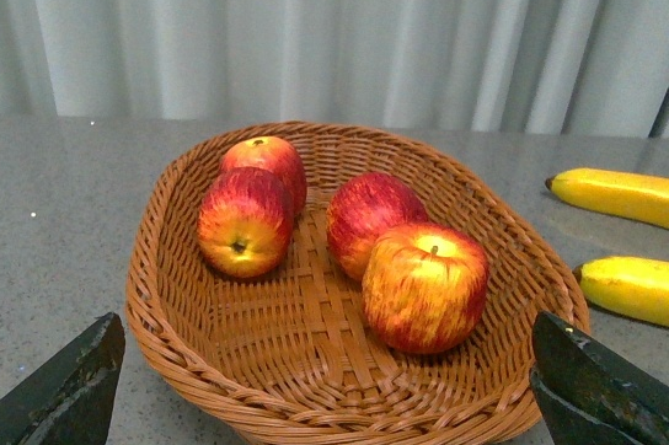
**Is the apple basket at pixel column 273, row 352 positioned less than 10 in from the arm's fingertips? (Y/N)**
Y.

